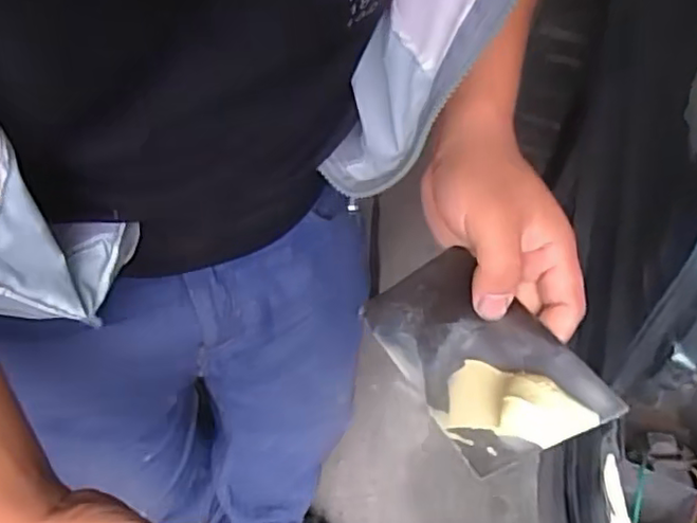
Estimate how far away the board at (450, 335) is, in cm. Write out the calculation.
Opposite edges: (411, 273), (544, 447)
Real size: about 11.4 cm
Size in the image = sqrt((544 - 411)^2 + (447 - 273)^2) = 219 px
Focal length: about 670 px
Depth = focal length * real size / size in the image = 670 * 11.4 / 219 = 34.9 cm
